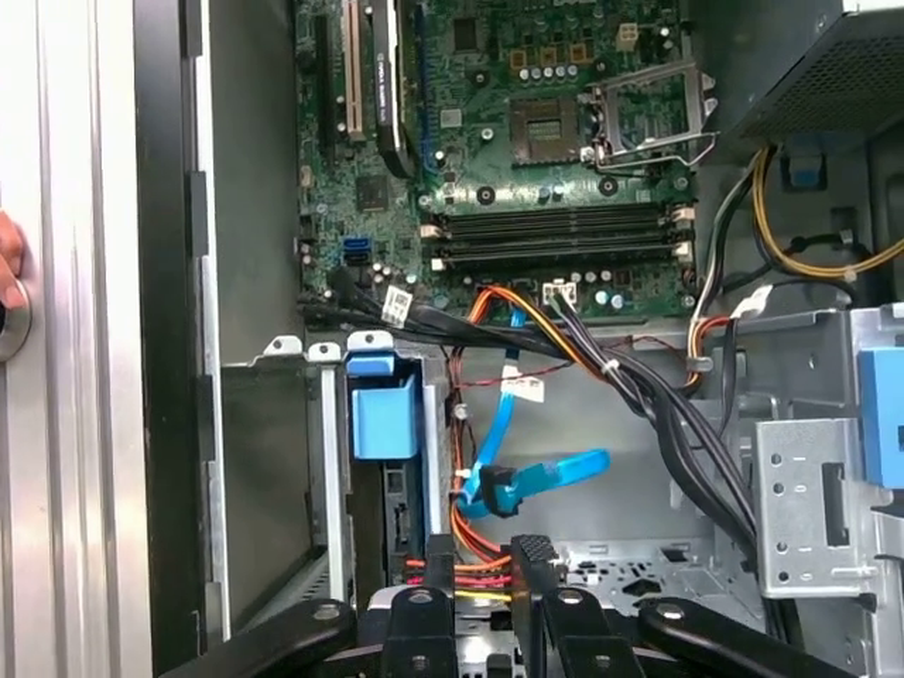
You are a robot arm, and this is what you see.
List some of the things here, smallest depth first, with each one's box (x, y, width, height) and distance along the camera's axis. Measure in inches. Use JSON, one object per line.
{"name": "blue plastic latch", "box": [859, 347, 45, 142], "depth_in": 7.1}
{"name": "metal drive bracket", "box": [754, 418, 137, 181], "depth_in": 7.4}
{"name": "blue plastic latch", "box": [346, 353, 50, 24], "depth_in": 8.1}
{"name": "blue plastic latch", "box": [350, 376, 68, 84], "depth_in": 8.3}
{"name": "metal drive bracket", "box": [346, 331, 48, 22], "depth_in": 8.3}
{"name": "metal drive bracket", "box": [307, 342, 43, 258], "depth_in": 8.3}
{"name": "metal drive bracket", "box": [243, 335, 62, 32], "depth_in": 8.4}
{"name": "blue plastic latch", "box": [459, 449, 151, 71], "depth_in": 9.5}
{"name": "yellow cable", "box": [753, 148, 151, 130], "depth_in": 12.5}
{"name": "black RAM slot", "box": [439, 239, 236, 29], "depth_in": 13.2}
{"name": "green motherboard", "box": [297, 0, 398, 322], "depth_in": 13.9}
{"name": "black RAM slot", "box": [314, 14, 22, 153], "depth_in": 14.1}

